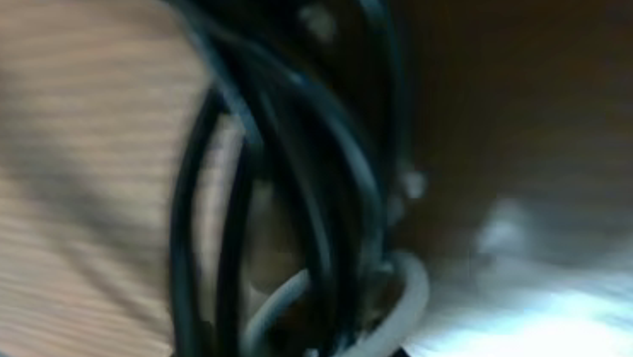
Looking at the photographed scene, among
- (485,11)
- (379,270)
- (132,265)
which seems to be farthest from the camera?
(132,265)

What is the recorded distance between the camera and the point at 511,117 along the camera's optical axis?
0.230 feet

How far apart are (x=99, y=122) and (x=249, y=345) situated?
0.154ft

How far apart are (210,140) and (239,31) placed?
0.081 feet

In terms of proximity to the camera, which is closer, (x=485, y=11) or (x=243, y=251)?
(x=485, y=11)

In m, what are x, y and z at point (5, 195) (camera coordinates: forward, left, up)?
(0.119, 0.070, -0.004)

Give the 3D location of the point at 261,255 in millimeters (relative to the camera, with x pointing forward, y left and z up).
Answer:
(98, 10, -14)

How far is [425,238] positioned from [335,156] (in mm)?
20

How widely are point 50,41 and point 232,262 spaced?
0.048 meters

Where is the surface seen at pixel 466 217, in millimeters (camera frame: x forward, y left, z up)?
(81, -21, -6)

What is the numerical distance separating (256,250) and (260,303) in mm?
11

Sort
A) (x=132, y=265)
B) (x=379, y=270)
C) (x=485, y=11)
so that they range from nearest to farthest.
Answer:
(x=485, y=11), (x=379, y=270), (x=132, y=265)

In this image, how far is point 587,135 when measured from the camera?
0.224 ft

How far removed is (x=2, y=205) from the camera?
12.2 centimetres

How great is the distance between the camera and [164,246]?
10.9 cm

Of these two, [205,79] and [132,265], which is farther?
[132,265]

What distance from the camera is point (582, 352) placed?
87mm

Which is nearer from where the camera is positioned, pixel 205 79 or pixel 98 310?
pixel 205 79

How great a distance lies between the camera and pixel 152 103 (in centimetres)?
8.8

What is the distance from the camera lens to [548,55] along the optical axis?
65 mm

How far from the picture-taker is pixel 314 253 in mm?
81

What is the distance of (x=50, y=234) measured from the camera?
4.78 inches
